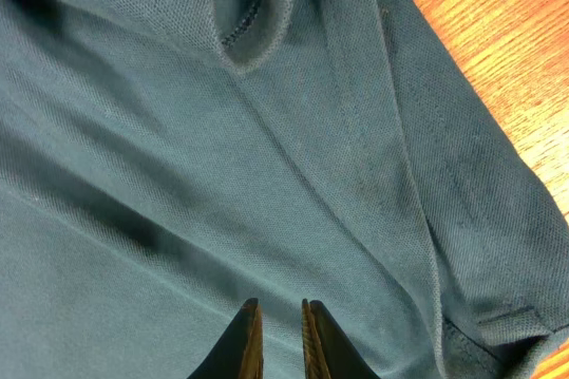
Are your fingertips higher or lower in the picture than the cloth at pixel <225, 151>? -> Lower
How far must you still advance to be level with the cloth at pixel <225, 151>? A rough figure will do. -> 8 centimetres
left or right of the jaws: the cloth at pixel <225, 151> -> Left
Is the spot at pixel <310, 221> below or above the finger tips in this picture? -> Above
